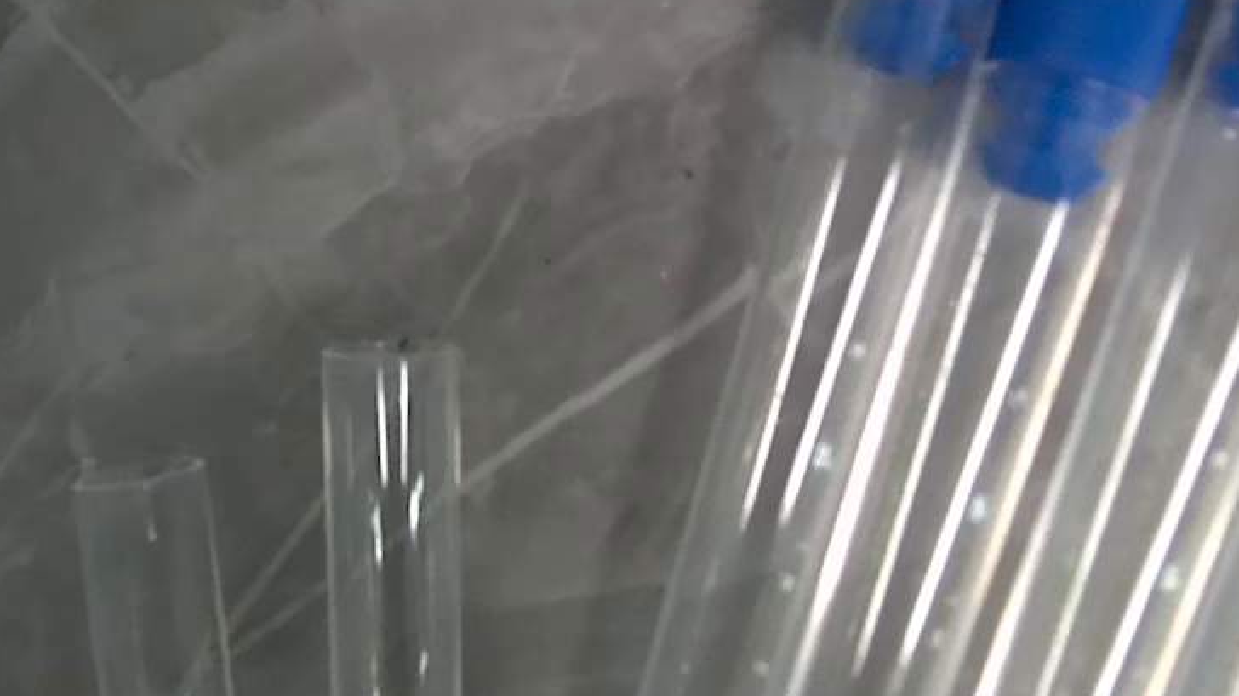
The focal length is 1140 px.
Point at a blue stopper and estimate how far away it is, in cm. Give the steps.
Position in the image: (1083, 41)
Edges: (987, 53), (1147, 100)
Apparent size = sqrt((1147 - 987)^2 + (100 - 53)^2) = 167 px
Physical size ≈ 1.5 cm
Depth = focal length * physical size / apparent size = 1140 * 1.5 / 167 = 10.2 cm
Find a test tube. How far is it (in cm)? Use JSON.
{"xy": [142, 509], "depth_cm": 14.2}
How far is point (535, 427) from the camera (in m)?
0.129
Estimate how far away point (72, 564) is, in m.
0.144
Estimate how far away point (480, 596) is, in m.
0.132
